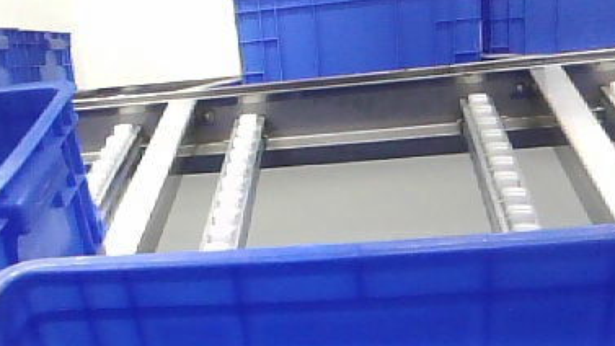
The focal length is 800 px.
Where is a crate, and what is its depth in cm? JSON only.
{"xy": [413, 20], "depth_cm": 131.2}
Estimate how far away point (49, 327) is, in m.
0.479
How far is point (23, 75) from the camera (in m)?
1.694
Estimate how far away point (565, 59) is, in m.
1.001
